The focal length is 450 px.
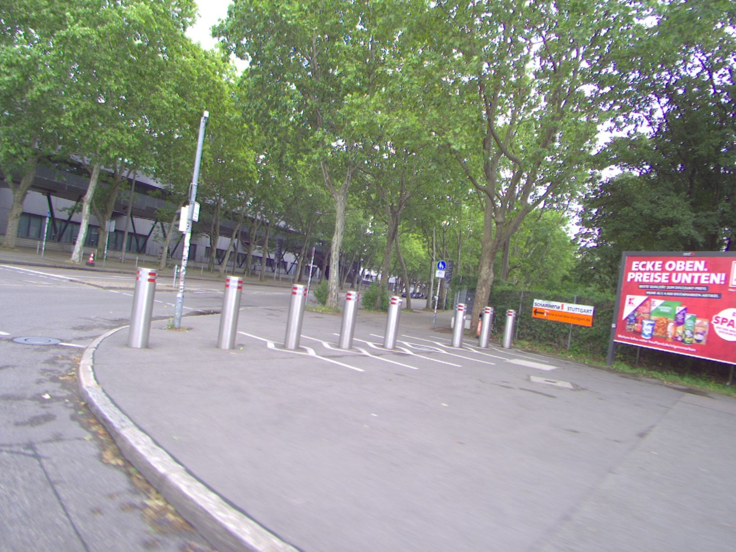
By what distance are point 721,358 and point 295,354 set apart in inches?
426

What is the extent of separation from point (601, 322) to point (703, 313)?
3905mm

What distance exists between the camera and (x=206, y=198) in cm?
5355

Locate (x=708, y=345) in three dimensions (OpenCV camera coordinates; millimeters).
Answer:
(8863, 1746, 12079)

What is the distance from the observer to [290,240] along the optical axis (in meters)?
65.5

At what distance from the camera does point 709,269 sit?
12330 millimetres

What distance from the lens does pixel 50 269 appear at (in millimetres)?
23015

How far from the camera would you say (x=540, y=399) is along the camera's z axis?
24.5ft

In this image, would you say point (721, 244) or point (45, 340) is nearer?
point (45, 340)

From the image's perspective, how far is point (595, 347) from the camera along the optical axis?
53.0ft

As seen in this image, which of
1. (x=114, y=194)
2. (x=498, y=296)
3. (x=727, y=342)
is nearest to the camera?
(x=727, y=342)

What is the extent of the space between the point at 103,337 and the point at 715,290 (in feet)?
47.5

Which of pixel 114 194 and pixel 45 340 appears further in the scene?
pixel 114 194

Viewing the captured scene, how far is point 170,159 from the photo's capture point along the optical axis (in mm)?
28964

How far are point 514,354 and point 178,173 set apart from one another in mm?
24218

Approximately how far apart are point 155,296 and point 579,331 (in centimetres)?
1476

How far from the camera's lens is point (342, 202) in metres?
22.7

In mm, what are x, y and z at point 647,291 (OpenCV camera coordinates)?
(8231, 448, 13655)

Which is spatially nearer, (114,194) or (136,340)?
(136,340)

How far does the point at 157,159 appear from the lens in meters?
30.5

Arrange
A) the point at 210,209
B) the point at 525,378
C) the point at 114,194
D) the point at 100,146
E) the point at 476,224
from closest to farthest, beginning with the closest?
the point at 525,378, the point at 100,146, the point at 114,194, the point at 210,209, the point at 476,224

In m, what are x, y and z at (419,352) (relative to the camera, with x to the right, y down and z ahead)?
(1.30, 1.87, 11.55)

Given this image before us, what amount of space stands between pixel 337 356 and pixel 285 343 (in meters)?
1.40
